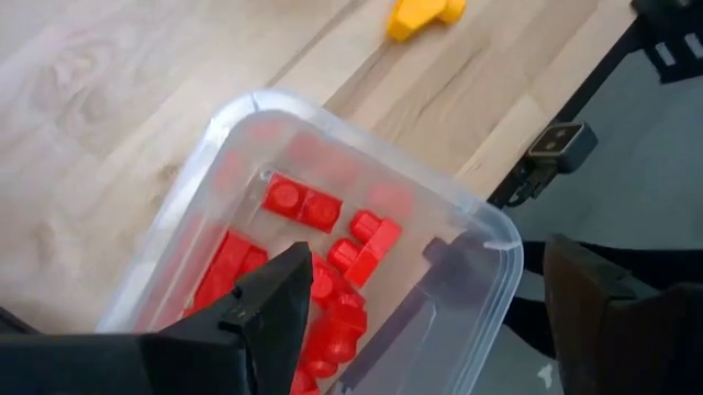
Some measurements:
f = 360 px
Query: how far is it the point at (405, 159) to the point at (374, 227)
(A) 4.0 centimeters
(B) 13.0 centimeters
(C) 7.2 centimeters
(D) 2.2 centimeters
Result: B
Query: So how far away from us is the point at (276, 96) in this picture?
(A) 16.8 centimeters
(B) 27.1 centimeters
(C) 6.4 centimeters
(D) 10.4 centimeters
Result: A
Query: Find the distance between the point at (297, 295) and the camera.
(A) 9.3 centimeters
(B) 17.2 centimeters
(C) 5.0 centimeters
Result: A
